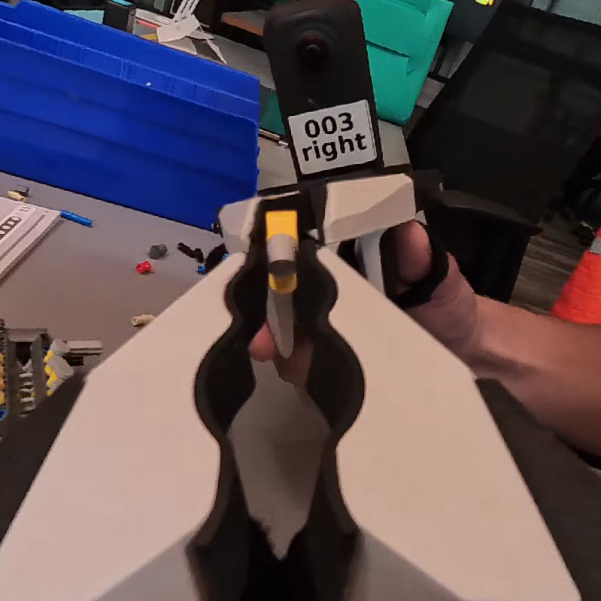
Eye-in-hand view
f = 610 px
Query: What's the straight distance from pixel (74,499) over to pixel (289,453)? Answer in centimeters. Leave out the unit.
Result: 23.7
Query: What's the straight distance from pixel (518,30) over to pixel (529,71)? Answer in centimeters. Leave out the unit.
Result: 12.0
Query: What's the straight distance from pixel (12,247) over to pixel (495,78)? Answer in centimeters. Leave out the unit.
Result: 124.3
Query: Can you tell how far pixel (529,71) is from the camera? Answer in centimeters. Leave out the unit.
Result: 131.1
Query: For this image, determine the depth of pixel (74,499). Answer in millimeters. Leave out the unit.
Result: 74
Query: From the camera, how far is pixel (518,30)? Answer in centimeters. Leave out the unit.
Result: 136.4
